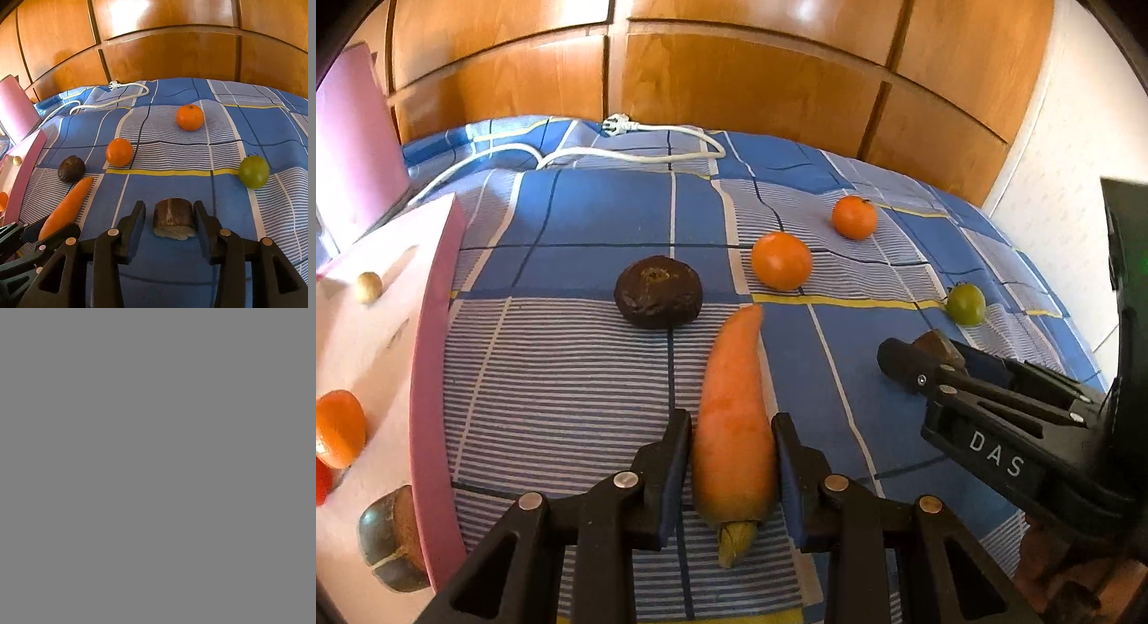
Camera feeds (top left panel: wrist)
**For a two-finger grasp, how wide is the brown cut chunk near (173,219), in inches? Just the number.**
1.2

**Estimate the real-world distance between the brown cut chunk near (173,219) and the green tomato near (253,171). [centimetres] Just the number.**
8.5

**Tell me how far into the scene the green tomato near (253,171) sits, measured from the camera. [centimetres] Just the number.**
11.9

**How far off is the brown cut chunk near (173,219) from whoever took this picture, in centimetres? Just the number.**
9.6

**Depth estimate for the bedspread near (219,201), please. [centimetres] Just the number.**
12.8

